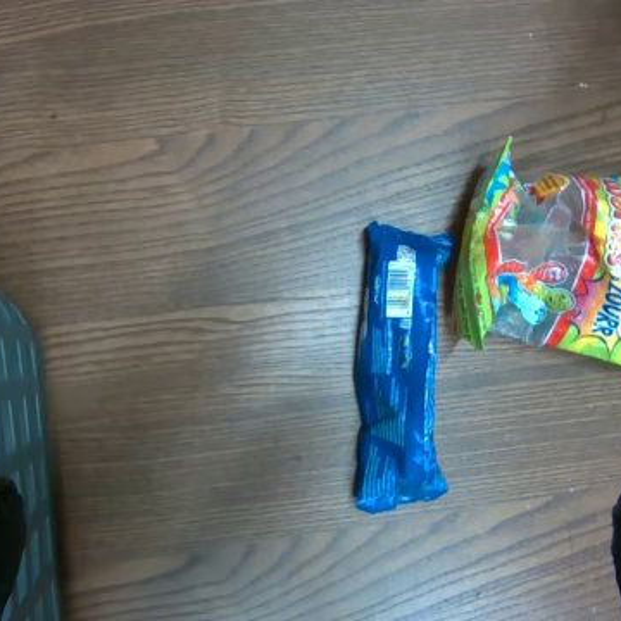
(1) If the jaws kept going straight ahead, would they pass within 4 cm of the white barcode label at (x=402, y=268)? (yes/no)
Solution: no
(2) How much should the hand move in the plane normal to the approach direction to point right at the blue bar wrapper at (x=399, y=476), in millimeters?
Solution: right: 56 mm and down: 177 mm
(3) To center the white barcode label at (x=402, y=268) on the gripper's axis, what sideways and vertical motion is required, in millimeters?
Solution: right: 59 mm and down: 62 mm
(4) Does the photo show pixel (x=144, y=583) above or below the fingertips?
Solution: below
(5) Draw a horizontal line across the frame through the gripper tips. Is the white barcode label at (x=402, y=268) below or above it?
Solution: above
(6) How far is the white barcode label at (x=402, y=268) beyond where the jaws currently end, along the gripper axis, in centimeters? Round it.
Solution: approx. 27 cm
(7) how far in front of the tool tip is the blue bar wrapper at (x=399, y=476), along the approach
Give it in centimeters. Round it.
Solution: approx. 20 cm
